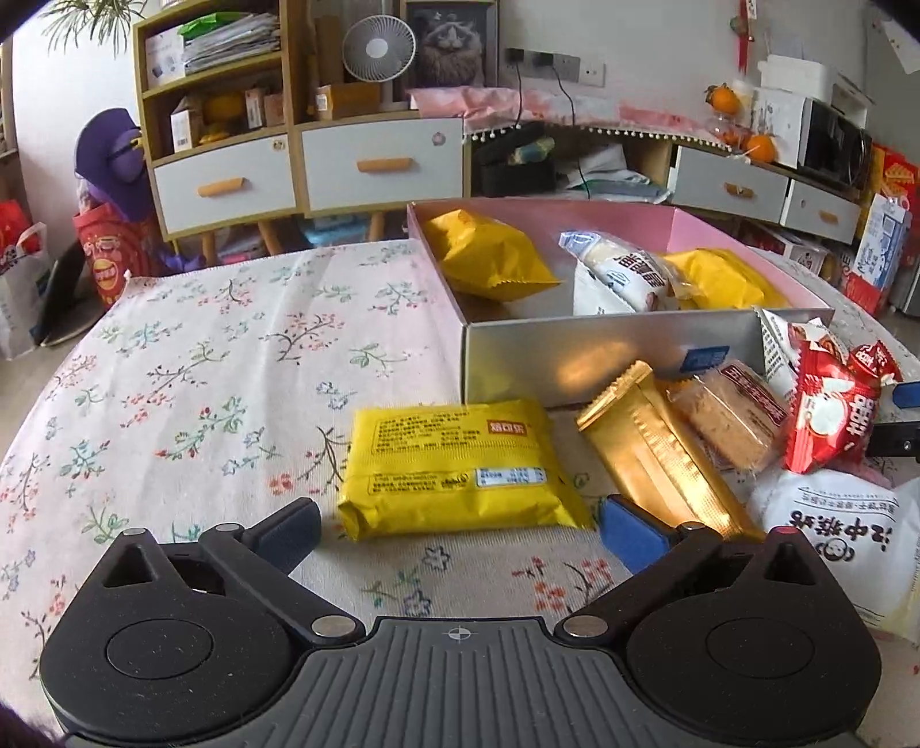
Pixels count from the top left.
Query: Which half of the photo could be discarded by mistake without losing the biscuit pack, left or right?
Result: Left
Query: For a person facing the camera, which one is on their right, the red packet seen at (828,420) or the gold bar?
Result: The gold bar
Query: A tight bounding box around the flat yellow packet seen at (455,466) must grow to also include the gold bar. Which side edge has to be pushed outward, the left or right one?
Result: Right
Query: Someone faces the lens and wants the biscuit pack. Starting from the flat yellow packet seen at (455,466), which way should they reach, their left or right?
Result: Left
